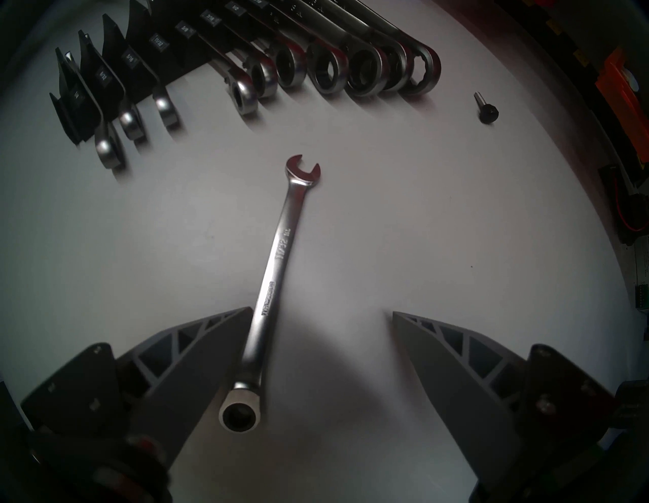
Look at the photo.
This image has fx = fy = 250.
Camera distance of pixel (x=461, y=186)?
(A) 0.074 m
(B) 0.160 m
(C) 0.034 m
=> (B) 0.160 m
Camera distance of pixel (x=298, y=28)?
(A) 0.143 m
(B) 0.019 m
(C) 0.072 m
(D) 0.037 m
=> (A) 0.143 m
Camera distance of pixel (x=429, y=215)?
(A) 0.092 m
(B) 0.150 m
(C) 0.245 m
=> (B) 0.150 m
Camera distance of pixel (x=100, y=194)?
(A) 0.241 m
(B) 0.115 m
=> (B) 0.115 m
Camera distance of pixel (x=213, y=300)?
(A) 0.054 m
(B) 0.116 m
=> (B) 0.116 m
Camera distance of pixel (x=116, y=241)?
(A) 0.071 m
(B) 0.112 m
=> (B) 0.112 m
